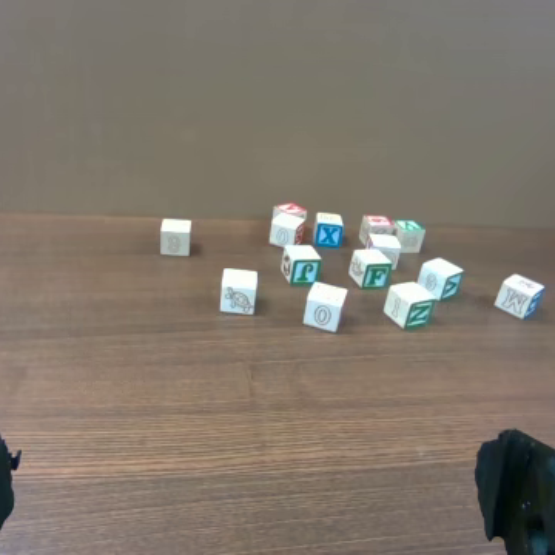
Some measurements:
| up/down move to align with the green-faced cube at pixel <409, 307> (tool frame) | down: 15 centimetres |
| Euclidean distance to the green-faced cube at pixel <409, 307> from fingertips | 38 centimetres |
